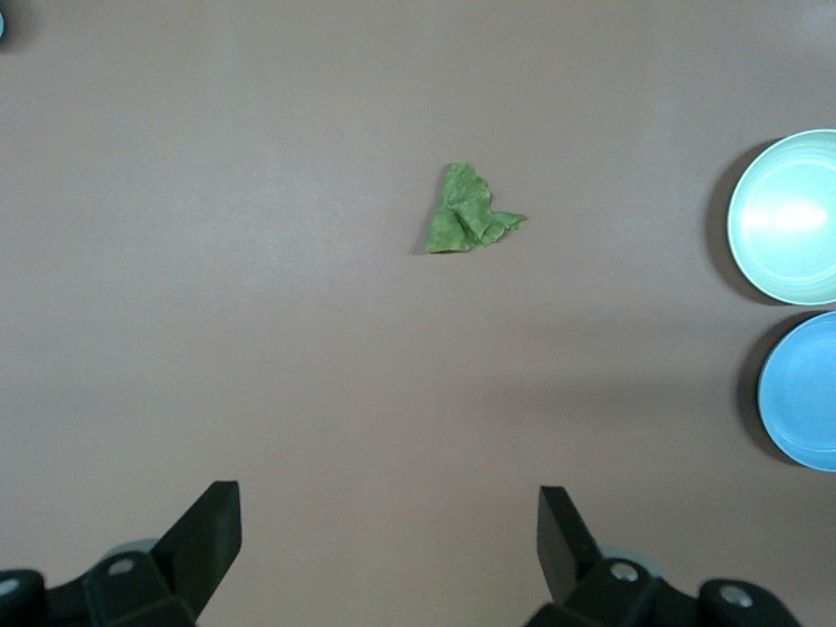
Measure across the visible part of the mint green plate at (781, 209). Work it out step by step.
Real size ≈ 18.3 cm
Endpoints: (781, 140), (781, 299)
Apparent size = 299 - 140 = 159 px
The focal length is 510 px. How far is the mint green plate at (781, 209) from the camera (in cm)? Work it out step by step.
Depth = focal length × real size / apparent size = 510 × 18.3 / 159 = 58.7 cm
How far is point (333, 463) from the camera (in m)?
0.64
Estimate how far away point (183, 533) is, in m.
0.12
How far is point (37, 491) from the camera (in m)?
0.66
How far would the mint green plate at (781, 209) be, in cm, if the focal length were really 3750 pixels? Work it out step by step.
Depth = focal length × real size / apparent size = 3750 × 18.3 / 159 = 431.6 cm
